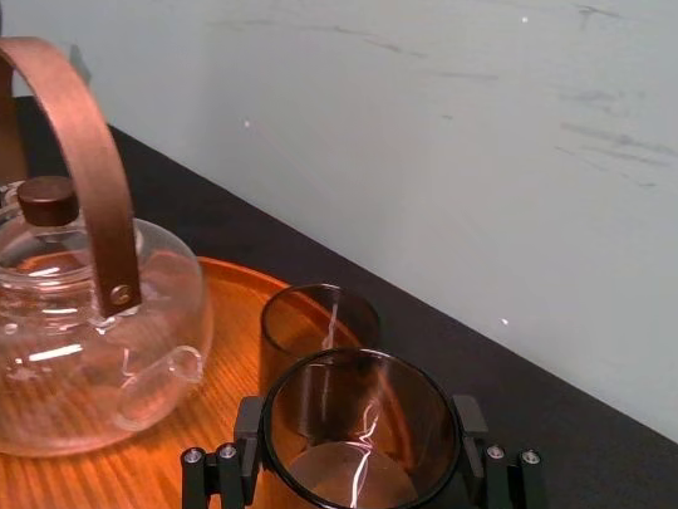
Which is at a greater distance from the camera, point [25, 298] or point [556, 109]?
Point [556, 109].
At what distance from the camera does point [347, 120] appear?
0.42 m.
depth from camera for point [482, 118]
0.34 m.
